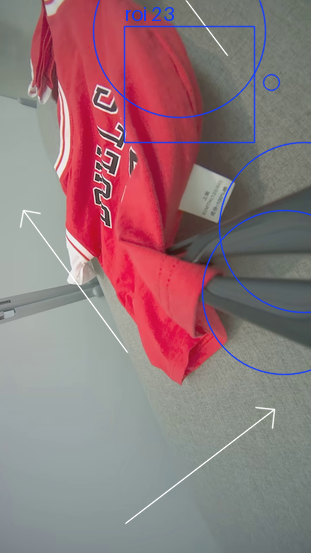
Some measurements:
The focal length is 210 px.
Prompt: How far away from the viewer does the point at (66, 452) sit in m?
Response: 0.455

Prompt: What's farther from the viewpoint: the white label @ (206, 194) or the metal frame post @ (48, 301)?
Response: metal frame post

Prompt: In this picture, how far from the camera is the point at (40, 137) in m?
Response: 0.866

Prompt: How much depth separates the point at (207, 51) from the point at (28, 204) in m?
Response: 0.533

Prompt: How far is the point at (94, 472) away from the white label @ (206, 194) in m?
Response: 0.622

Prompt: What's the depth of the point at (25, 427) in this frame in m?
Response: 0.439

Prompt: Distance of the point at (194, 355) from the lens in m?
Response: 0.220

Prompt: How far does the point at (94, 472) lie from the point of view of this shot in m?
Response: 0.466

